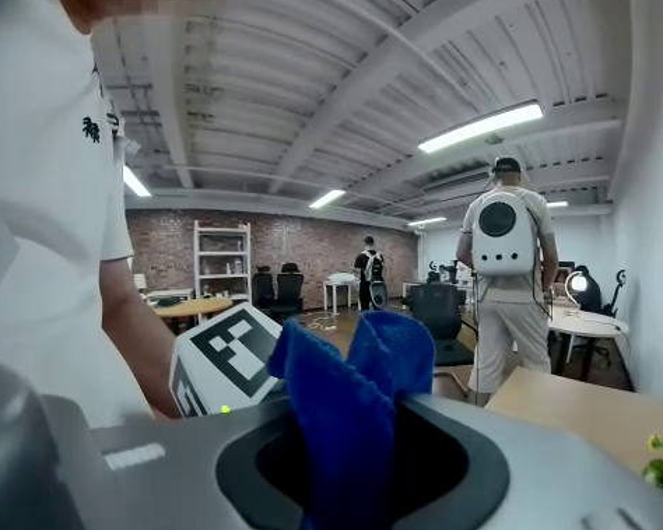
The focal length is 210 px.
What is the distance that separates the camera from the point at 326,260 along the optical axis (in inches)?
205.17

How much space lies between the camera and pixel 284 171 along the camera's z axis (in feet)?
10.772

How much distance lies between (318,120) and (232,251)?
2780 mm

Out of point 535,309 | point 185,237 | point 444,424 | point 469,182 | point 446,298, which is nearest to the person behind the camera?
point 444,424

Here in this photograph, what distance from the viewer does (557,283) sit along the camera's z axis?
188.5cm

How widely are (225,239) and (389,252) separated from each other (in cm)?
383.3

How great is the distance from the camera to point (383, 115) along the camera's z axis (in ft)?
6.901

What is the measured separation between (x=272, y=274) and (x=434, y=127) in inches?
155.23

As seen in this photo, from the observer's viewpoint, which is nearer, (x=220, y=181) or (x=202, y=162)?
(x=202, y=162)

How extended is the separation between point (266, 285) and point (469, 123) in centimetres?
399.7

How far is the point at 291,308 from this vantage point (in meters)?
3.497

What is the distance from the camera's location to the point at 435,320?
1.610 metres

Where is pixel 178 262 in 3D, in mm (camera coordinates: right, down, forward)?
(-2865, -100, 3663)

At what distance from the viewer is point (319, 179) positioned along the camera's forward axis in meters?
4.029

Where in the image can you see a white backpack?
(507,273)

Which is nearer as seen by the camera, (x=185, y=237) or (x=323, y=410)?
(x=323, y=410)

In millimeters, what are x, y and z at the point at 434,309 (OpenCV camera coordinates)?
(889, 385, 1664)

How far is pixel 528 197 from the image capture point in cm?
74.2

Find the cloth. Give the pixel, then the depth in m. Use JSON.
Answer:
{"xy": [344, 425], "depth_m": 0.071}
